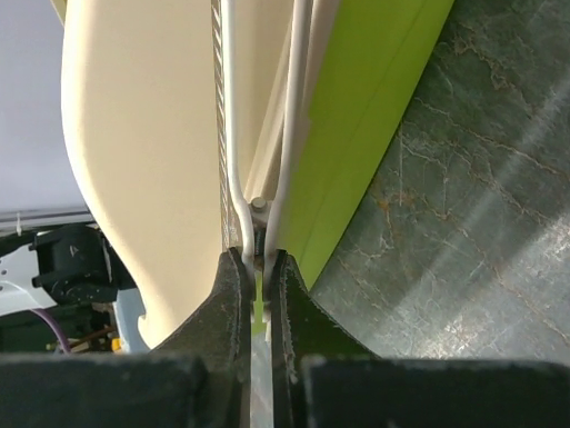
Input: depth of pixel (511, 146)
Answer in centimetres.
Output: 17.6
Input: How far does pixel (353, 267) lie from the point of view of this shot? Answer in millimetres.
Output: 268
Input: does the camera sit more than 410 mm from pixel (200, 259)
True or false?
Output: False
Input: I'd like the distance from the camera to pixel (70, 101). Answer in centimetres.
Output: 14.9
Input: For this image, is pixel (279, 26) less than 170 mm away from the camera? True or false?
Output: True
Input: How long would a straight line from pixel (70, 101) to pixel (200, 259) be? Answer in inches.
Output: 3.1
